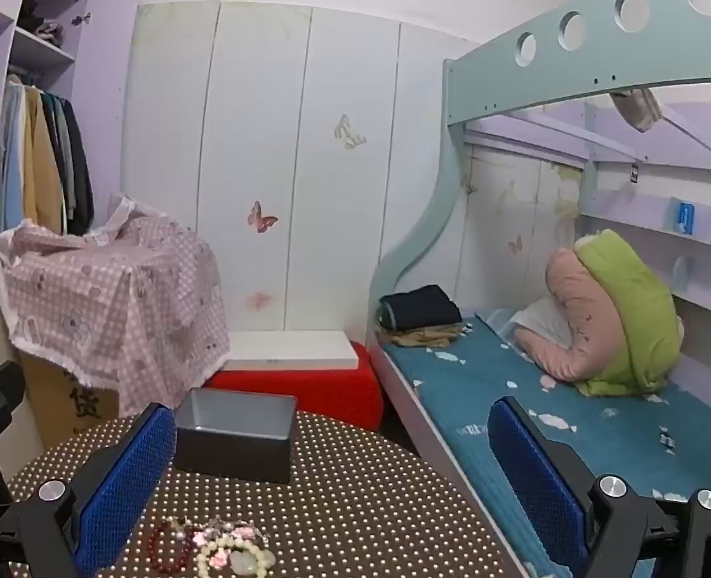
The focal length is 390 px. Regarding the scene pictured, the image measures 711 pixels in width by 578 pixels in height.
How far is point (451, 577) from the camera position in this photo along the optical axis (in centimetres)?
29.3

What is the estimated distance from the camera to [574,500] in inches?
2.71

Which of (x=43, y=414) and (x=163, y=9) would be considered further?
(x=163, y=9)

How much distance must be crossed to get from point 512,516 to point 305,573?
57.9cm

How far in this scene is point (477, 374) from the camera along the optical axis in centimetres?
136.1

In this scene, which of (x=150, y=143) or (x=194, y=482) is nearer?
(x=194, y=482)

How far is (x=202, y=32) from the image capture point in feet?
4.357

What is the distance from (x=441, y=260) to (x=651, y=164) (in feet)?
3.867

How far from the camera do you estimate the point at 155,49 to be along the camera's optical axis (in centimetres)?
129.8

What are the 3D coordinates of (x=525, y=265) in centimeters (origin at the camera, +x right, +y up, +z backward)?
(88.4, 12.7, -190.8)

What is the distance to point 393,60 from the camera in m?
1.538

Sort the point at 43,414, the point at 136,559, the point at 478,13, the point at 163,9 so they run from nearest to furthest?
1. the point at 136,559
2. the point at 43,414
3. the point at 163,9
4. the point at 478,13

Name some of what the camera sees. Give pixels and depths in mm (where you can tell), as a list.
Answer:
- blue sheet (621, 448): 897 mm
- red bracelet (170, 550)
- cream bracelet (237, 566)

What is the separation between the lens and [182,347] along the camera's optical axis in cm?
116.6

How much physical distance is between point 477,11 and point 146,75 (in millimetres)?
1590

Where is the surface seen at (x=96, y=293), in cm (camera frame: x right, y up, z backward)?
(-62.5, -0.8, -80.6)

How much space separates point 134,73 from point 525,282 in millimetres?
2124

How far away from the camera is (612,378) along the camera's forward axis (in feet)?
3.904
